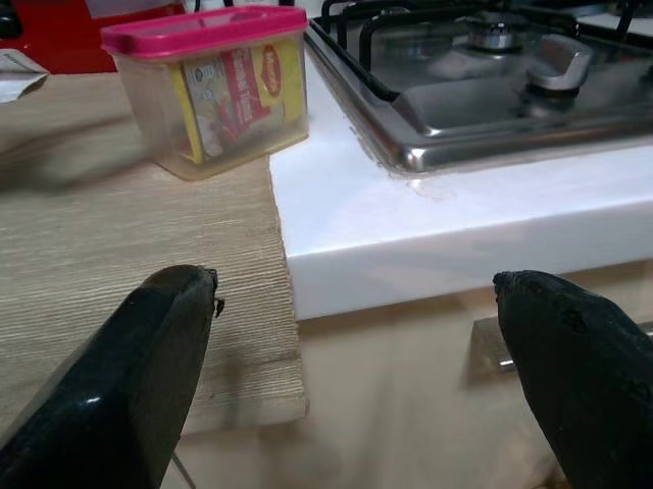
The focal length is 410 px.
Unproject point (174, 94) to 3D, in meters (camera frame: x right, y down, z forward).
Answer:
(-0.064, -0.063, 0.179)

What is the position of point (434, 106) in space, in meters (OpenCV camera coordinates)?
(0.062, -0.073, 0.227)

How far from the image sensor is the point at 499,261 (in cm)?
17.3

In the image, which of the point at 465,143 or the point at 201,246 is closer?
the point at 201,246

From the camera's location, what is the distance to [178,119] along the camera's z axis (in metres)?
0.19

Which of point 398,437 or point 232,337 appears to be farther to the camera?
point 398,437

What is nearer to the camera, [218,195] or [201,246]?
[201,246]

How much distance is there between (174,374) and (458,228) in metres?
0.12

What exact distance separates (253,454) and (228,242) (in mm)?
168

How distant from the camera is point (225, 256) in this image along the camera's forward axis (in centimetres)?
15.3

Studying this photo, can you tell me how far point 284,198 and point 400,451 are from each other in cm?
20.9

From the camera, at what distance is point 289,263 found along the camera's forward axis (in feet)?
0.51

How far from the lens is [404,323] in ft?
0.69

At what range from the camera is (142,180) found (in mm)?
207

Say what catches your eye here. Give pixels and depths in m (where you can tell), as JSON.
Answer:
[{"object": "hob", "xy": [490, 76]}, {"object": "bench", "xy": [123, 276], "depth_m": 0.147}, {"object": "clear tub", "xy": [211, 84]}]

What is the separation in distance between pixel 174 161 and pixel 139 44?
0.173 feet

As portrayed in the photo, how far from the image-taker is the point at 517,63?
0.31 metres

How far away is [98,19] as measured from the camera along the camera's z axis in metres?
0.40
